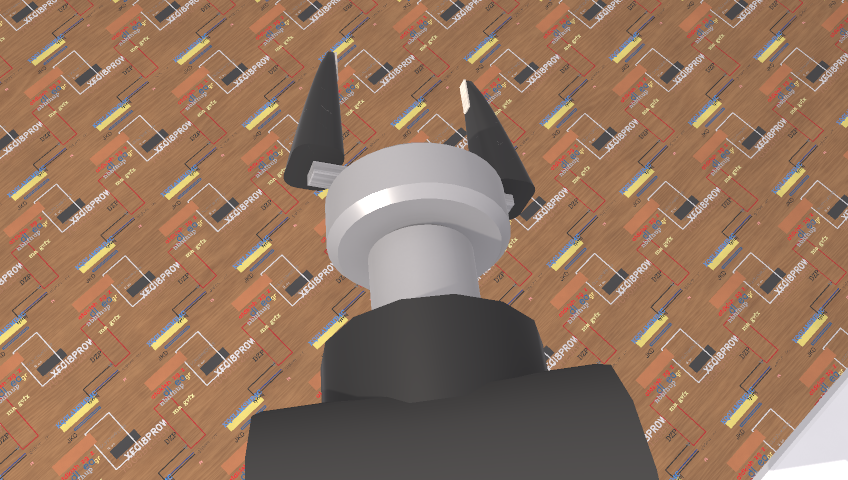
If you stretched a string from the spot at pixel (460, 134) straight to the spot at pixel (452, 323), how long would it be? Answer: About 1.19 m
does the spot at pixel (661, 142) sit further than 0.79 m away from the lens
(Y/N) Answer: Y
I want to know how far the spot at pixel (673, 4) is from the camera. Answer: About 1.56 m
